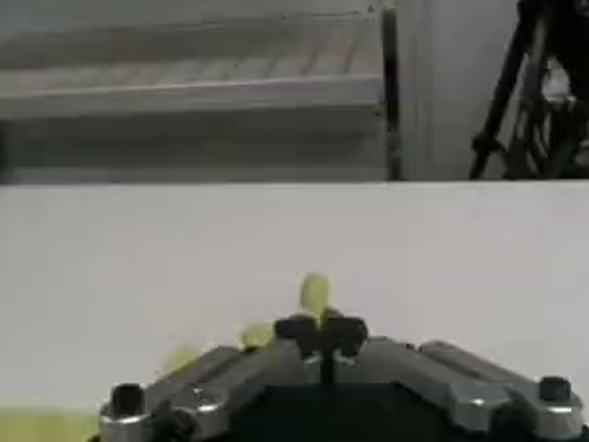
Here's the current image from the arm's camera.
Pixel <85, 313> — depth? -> roughly 35.1 centimetres
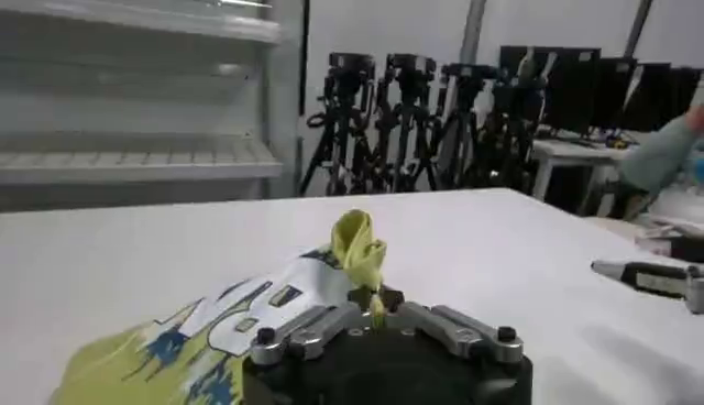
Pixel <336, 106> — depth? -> roughly 126.0 centimetres
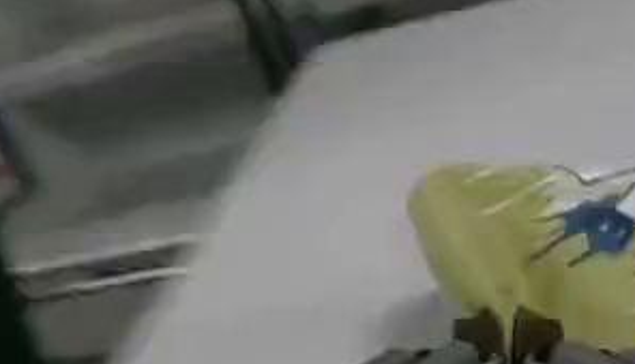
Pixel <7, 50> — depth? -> roughly 153.5 centimetres
